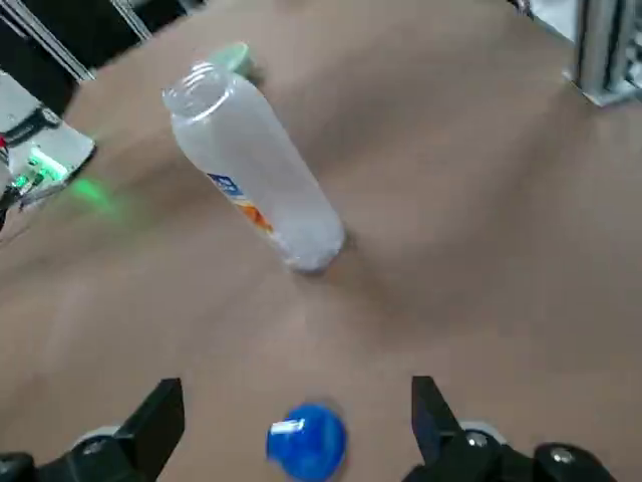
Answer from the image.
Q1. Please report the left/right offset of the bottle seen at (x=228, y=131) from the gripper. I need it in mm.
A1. 72 millimetres to the left

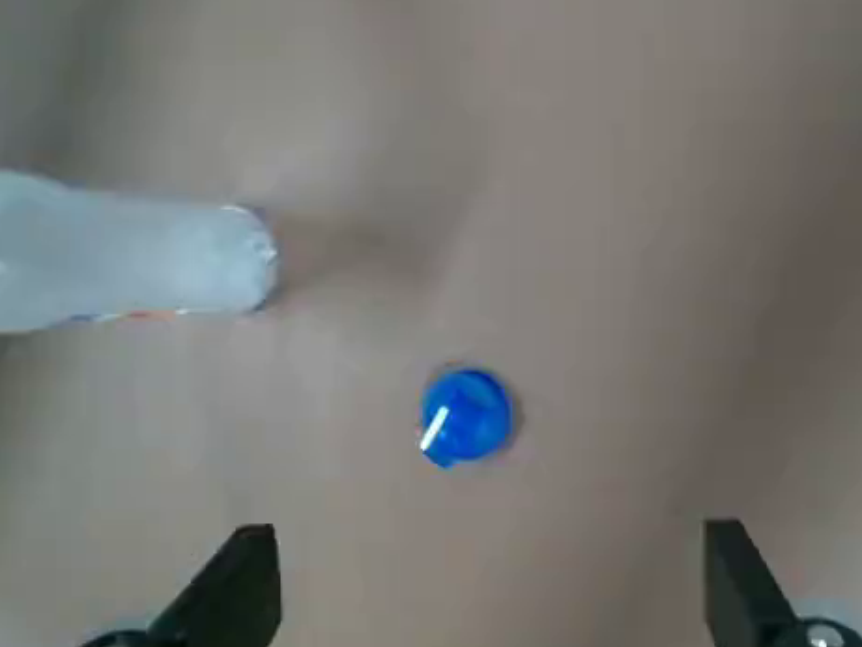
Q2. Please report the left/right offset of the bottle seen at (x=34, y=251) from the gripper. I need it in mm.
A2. 250 millimetres to the left

